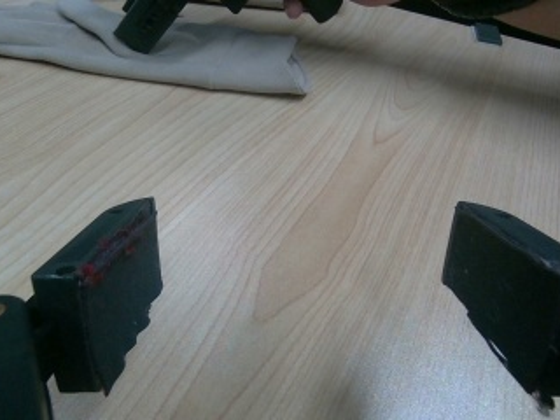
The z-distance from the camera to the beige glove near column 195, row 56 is 256 millimeters.
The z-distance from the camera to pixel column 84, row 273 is 64 millimeters.
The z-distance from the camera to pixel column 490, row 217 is 87 millimeters.
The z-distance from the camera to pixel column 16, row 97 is 216 millimeters.
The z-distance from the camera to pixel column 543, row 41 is 362 millimeters.
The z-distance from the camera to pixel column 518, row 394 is 123 millimeters.
